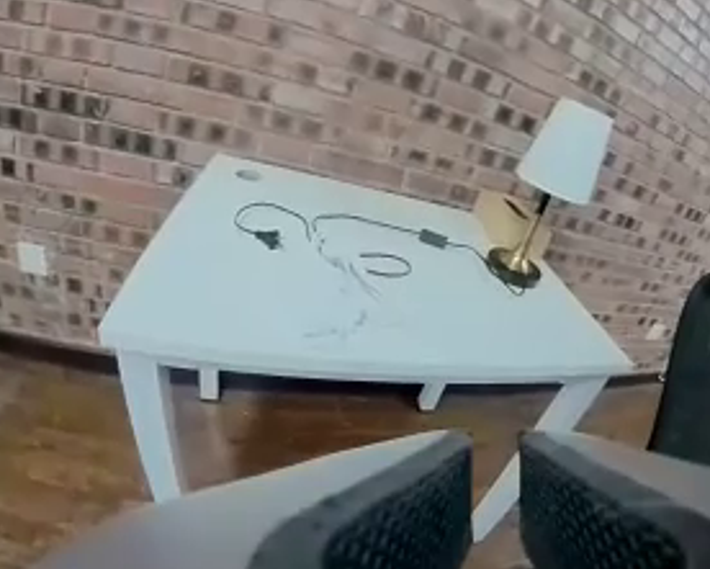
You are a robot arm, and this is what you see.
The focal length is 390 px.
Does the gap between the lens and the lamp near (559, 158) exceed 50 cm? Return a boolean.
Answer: True
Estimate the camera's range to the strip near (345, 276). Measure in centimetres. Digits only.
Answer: 58.6
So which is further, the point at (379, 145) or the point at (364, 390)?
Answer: point at (364, 390)
